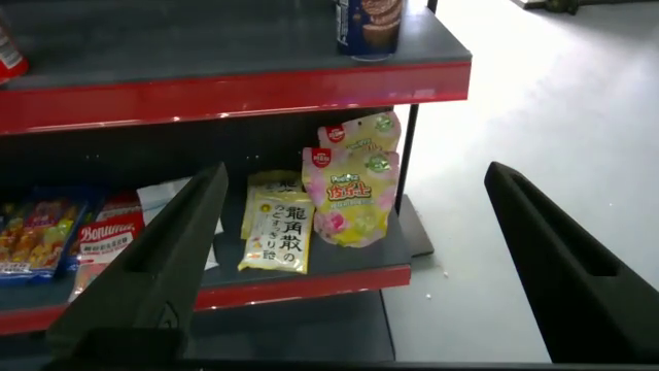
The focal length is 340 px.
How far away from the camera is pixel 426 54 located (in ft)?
1.159

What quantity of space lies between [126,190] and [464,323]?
112.4cm

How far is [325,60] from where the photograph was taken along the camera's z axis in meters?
0.344

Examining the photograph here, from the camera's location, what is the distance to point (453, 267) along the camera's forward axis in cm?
131.9

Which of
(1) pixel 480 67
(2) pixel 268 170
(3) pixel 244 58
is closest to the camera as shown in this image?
(3) pixel 244 58

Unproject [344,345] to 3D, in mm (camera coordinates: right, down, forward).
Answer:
(48, 460, 976)

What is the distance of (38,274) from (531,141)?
2.118 meters

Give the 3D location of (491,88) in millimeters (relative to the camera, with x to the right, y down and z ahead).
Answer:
(1085, -652, 2226)

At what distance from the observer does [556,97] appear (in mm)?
2166

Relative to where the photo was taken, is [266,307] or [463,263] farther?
[463,263]

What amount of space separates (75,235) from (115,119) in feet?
1.677

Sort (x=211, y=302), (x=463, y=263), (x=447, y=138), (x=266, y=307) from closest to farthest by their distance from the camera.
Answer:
(x=211, y=302) < (x=266, y=307) < (x=463, y=263) < (x=447, y=138)

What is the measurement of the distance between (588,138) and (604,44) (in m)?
1.411

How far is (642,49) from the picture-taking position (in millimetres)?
2637

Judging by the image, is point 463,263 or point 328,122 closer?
point 328,122

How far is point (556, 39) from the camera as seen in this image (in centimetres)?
276.3

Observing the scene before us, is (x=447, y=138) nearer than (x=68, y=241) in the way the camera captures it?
No

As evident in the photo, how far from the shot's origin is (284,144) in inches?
32.54

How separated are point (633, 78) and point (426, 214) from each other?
2.077m

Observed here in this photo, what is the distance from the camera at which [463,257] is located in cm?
134.9

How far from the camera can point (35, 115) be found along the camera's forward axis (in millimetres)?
327

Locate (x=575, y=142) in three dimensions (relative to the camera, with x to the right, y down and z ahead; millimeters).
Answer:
(1374, -244, 1863)

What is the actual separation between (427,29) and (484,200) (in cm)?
132.6
